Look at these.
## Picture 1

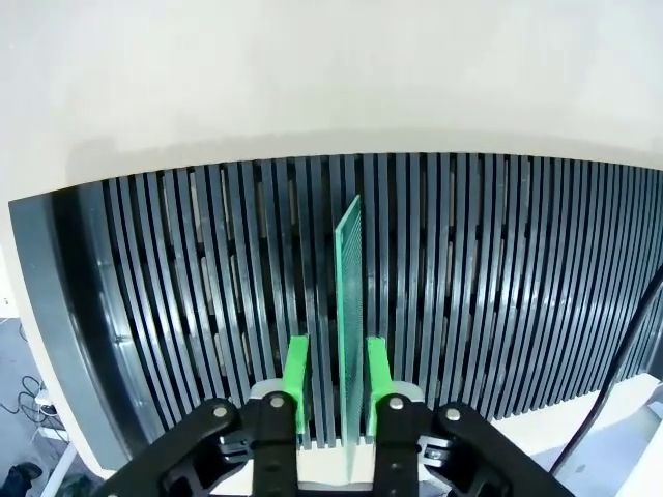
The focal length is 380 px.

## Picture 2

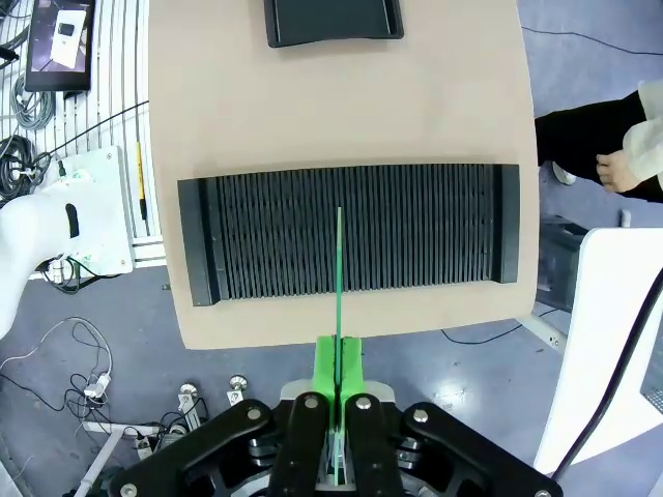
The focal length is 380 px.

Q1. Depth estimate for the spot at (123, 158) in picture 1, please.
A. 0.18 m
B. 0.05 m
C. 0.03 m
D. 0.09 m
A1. A

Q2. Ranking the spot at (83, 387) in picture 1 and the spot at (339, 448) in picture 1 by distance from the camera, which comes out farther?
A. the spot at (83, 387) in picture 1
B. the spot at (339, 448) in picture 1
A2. B

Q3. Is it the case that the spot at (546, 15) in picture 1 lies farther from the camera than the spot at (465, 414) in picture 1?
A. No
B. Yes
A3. B

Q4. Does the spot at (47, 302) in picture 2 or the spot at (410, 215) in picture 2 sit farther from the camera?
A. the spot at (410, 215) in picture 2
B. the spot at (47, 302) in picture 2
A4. B

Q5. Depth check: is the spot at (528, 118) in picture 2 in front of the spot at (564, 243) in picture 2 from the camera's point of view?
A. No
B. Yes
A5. B

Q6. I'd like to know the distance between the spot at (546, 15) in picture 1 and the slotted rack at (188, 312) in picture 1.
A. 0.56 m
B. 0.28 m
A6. B

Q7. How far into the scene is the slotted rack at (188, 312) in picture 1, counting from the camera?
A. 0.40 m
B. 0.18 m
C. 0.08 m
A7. B

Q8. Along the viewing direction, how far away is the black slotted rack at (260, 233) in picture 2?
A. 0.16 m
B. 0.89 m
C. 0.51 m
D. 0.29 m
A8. C

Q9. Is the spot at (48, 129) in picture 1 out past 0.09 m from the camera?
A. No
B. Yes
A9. B

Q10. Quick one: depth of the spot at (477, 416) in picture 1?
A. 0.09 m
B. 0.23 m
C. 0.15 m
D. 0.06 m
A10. A

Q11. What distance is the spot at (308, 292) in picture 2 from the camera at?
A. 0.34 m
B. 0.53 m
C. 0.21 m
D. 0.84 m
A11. B

